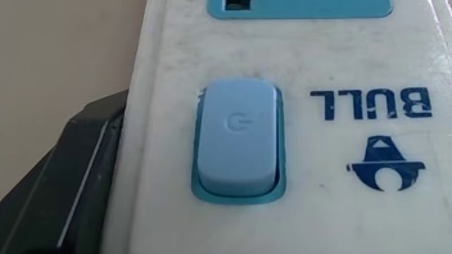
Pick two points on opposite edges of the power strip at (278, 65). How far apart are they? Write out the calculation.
Actual span ~ 5.8 cm
Edge pixels: (125, 122), (446, 5)
Apparent span = sqrt((446 - 125)**2 + (122 - 5)**2) = 342 px
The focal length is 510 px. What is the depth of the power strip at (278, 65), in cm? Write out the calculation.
Depth = focal length * actual span / apparent span = 510 * 5.8 / 342 = 8.6 cm
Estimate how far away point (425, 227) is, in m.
0.06
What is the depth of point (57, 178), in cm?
6.6
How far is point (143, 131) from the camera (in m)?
0.07
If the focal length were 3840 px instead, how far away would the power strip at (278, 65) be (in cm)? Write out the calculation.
Depth = focal length * actual span / apparent span = 3840 * 5.8 / 342 = 65.1 cm
